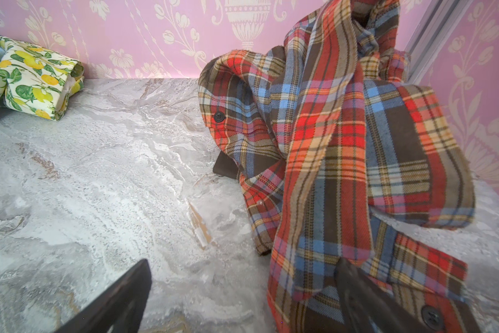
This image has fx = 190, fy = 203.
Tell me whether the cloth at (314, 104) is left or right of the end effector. right
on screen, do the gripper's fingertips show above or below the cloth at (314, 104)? Below.
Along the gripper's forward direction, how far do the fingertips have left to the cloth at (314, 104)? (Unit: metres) About 0.083m.
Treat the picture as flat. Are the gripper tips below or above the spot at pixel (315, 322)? Above.
